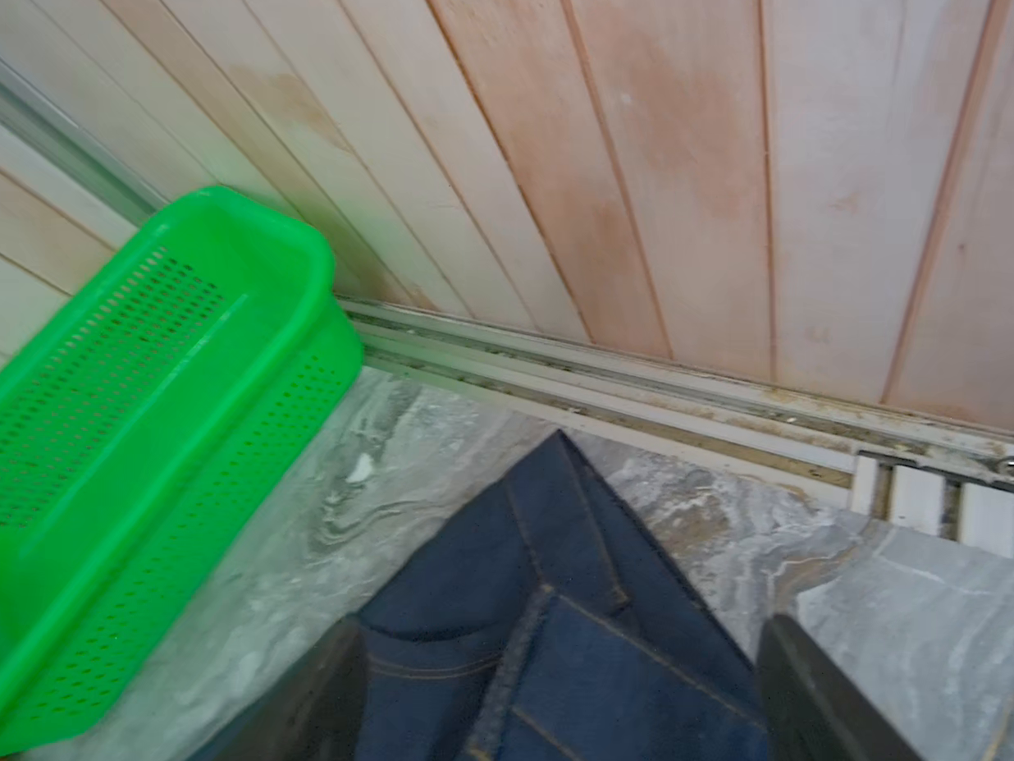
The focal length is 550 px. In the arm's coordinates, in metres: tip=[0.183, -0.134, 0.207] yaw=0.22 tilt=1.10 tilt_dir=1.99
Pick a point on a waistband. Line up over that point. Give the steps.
Waistband: at (557, 701)
Spot straight below the gripper: (727, 707)
Gap right in the image ≈ -0.081 m
Gap up in the image ≈ 0.003 m
Image right, in the arm's axes = (cos(yaw), sin(yaw)) = (cos(0.22), sin(0.22)) = (0.976, 0.218)
Image up, in the arm's axes = (-sin(yaw), cos(yaw)) = (-0.218, 0.976)
Move = gap right × image right + gap up × image up = -0.081 × (0.976, 0.218) + 0.003 × (-0.218, 0.976) = (-0.080, -0.015) m
New position = tip + move = (0.183, -0.134) + (-0.080, -0.015) = (0.103, -0.149) m
Length of the move = √((-0.080)² + (-0.015)²) = 0.081 m
Lined up already (within 0.02 m)? 0.081 ≥ 0.02, so no
